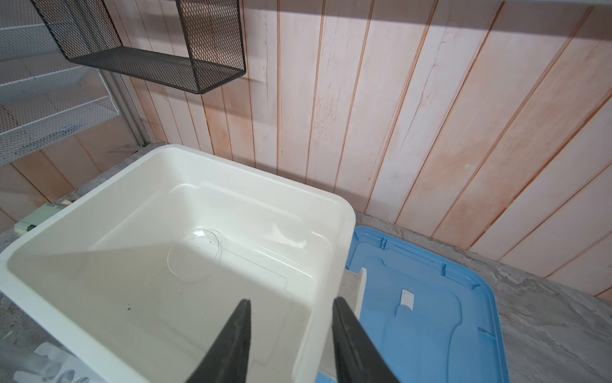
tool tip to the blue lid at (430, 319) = 34.7 centimeters
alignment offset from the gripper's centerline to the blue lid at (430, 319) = 21.7 centimeters to the right and 23.0 centimeters down
